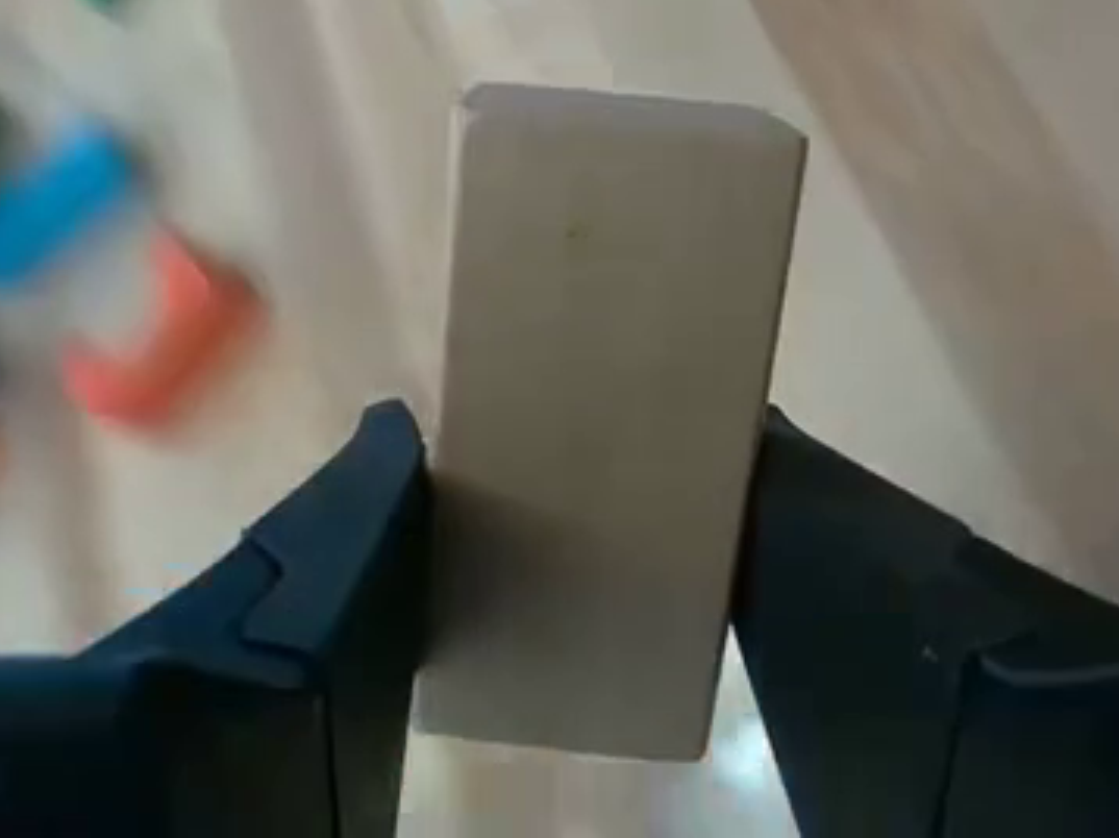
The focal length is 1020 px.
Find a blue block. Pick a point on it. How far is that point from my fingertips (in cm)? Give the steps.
Where the fingertips would meet: at (566, 462), depth ≈ 11.0 cm
Blue block: at (29, 217), depth ≈ 38.2 cm
Ahead = object depth - fingertip depth = 38.2 - 11.0 = 27.2 cm
Right of the fingertips ≈ -17.8 cm
Down from the fingertips ≈ -4.5 cm
Straight-line distance = √(ahead² + right² + down²) = √(27.2² + (-17.8)² + (-4.5)²) = 32.8 cm
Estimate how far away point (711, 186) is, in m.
0.08
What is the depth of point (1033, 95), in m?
0.25
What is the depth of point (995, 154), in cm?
24.9
